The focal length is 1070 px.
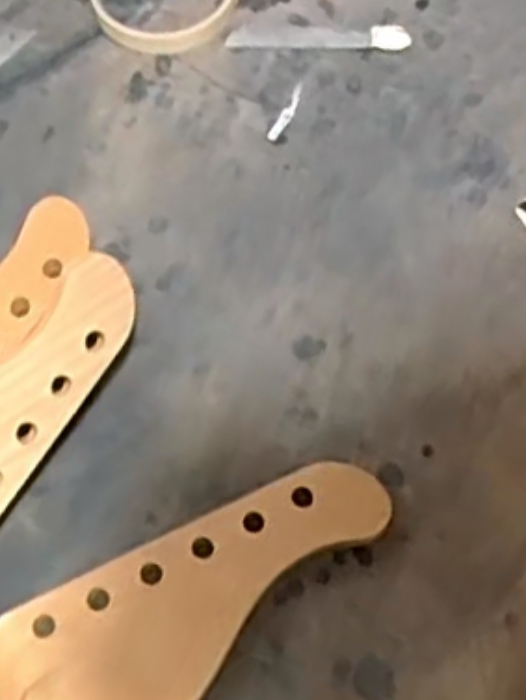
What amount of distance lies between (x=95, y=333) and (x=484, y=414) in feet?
0.607

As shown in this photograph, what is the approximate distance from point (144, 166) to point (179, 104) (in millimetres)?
42

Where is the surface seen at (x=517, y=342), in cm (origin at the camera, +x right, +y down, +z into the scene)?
(12.3, -0.4, 52.4)

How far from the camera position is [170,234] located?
1.782 ft

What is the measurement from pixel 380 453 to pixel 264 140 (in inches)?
6.97

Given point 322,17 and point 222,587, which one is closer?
point 222,587

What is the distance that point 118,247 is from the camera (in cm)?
53.9

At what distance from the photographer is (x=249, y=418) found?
0.508m

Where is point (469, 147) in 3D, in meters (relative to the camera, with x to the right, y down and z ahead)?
(0.110, -0.108, 0.565)

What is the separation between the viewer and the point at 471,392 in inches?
20.16

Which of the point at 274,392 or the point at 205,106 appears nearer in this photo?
the point at 274,392

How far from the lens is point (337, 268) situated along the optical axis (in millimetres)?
539

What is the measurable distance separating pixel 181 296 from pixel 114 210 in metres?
0.058

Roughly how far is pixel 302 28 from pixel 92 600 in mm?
324

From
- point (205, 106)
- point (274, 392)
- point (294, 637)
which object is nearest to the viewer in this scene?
point (294, 637)

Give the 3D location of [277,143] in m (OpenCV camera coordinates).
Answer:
(0.008, -0.109, 0.561)

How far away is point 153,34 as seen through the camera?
0.568 metres

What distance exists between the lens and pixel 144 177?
552 mm

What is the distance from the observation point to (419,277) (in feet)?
1.771

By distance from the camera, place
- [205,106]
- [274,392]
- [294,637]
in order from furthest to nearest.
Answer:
[205,106]
[274,392]
[294,637]

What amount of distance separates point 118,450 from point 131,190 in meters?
0.138

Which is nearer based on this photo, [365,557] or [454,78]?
[365,557]

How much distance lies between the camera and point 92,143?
1.830 ft
